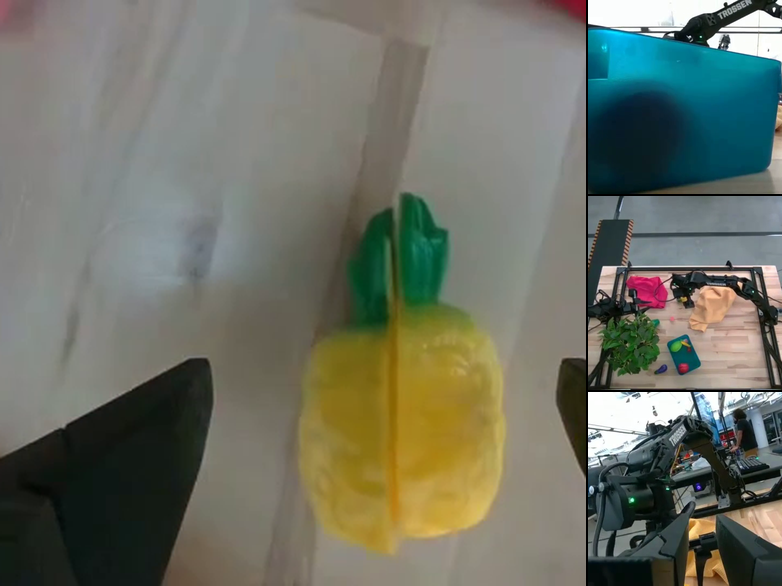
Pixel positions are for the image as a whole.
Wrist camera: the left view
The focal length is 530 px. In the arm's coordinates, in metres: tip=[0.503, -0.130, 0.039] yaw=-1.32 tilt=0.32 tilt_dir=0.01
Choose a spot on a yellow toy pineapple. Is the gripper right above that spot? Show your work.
Yellow toy pineapple: at (402, 415)
Where the gripper would land: (398, 379)
Gap right in the image: about 0.001 m
Gap up in the image: about -0.008 m
Image right, in the arm's axes = (cos(yaw), sin(yaw)) = (cos(-1.32), sin(-1.32)) = (0.248, -0.969)
Image up, in the arm's axes = (-sin(yaw), cos(yaw)) = (0.969, 0.248)
Move = gap right * image right + gap up * image up = 0.001 * (0.248, -0.969) + (-0.008) * (0.969, 0.248) = (-0.008, -0.003) m
Goal = tip + move = (0.503, -0.130) + (-0.008, -0.003) = (0.495, -0.133) m
Length of the move = sqrt((-0.008)^2 + (-0.003)^2) = 0.009 m
Lined up (within 0.02 m)? 0.009 < 0.02, so yes
